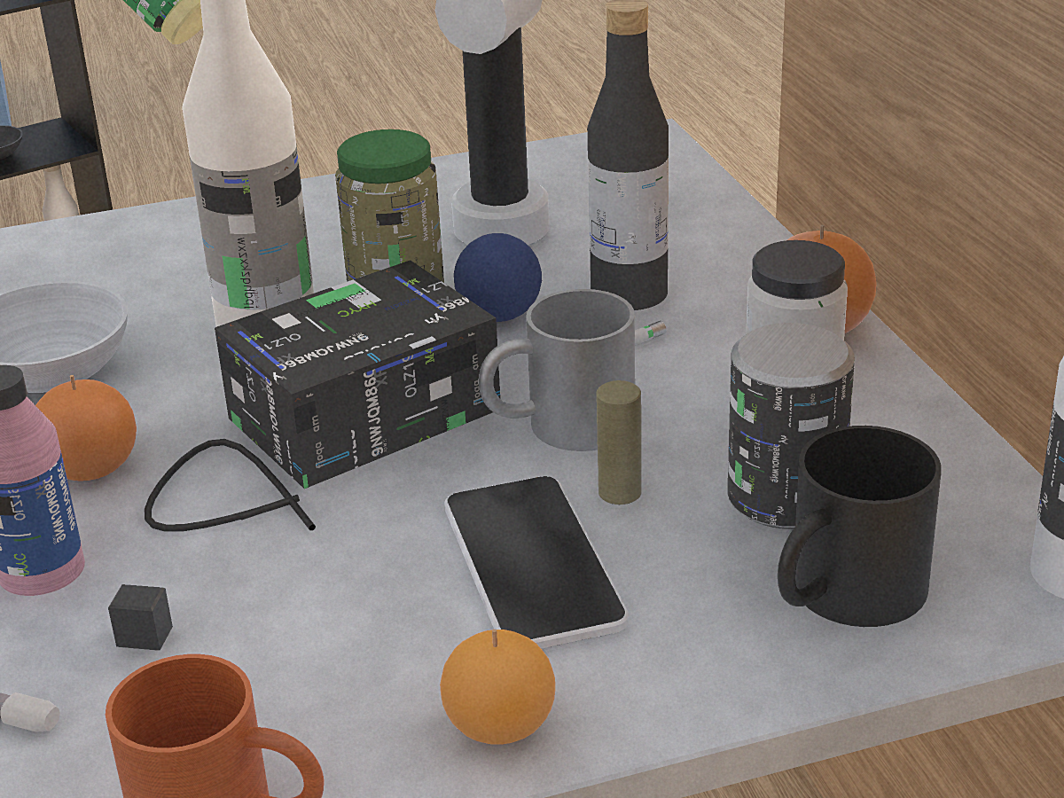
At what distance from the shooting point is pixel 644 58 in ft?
4.02

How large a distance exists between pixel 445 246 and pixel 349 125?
227.7 cm

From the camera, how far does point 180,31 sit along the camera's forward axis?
144.2 centimetres

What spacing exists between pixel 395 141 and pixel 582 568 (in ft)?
1.31

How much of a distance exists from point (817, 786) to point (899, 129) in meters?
0.82

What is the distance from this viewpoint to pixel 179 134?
361.7cm

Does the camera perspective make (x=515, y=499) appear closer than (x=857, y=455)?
No

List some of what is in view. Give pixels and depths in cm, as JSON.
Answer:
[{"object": "cylinder", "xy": [619, 442], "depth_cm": 106.8}, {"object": "phone", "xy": [535, 562], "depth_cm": 103.2}]

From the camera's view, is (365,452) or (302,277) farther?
(302,277)

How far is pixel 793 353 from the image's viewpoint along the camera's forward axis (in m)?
1.03

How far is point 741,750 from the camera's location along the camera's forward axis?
90.9 centimetres

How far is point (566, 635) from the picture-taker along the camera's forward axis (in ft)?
3.20

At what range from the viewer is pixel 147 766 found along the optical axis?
2.656ft

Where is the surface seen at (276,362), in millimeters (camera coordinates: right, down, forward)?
(-167, -24, 1116)

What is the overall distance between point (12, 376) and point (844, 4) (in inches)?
32.95

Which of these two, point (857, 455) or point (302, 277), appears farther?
point (302, 277)

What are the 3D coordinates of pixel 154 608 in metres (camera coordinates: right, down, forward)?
(-0.215, 0.119, 0.975)

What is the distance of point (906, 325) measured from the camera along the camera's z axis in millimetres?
1504
